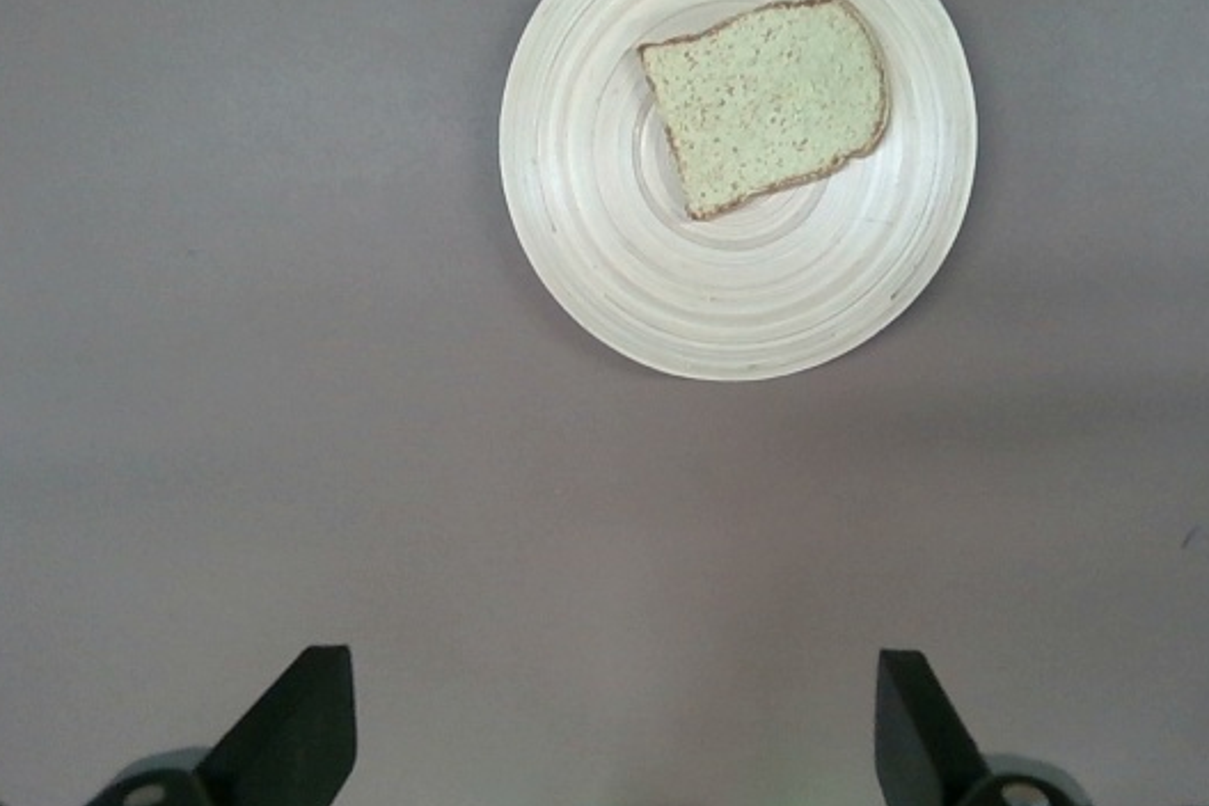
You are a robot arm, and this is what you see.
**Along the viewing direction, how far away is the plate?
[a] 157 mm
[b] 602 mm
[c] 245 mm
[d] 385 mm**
b

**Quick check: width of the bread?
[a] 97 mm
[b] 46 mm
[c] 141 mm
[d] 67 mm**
c

